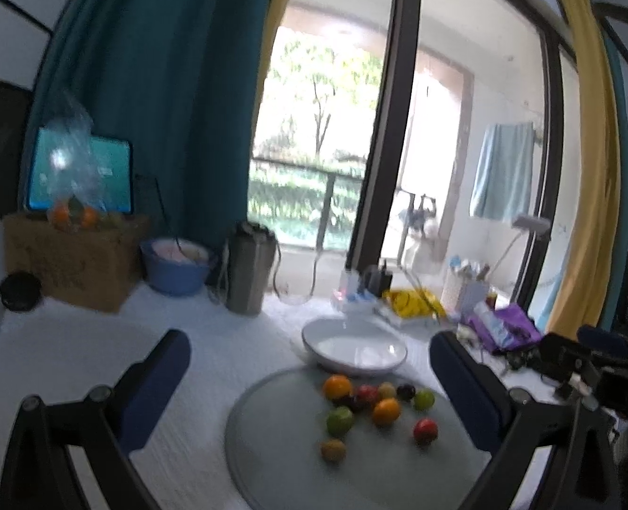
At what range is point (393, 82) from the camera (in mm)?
646

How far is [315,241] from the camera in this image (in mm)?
2146

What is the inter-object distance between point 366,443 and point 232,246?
1.248 feet

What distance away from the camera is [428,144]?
2.128m

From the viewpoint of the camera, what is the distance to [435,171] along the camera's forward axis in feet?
7.173

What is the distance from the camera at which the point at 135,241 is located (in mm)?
461

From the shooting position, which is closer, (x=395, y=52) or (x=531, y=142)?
(x=395, y=52)

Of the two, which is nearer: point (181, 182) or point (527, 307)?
point (181, 182)

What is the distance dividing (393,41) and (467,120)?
176.2 cm

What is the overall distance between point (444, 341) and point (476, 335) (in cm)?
56.6

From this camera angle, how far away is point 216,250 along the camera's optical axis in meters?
0.600

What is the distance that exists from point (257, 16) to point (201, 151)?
0.986ft

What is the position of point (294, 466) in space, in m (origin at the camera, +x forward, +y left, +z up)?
(0.224, 0.017, -0.205)

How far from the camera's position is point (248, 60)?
43.2cm

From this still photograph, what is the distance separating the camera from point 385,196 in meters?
0.724

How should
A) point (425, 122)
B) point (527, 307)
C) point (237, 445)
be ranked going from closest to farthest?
point (237, 445)
point (527, 307)
point (425, 122)

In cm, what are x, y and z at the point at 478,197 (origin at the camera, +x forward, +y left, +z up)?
(173.5, -113.9, 39.6)
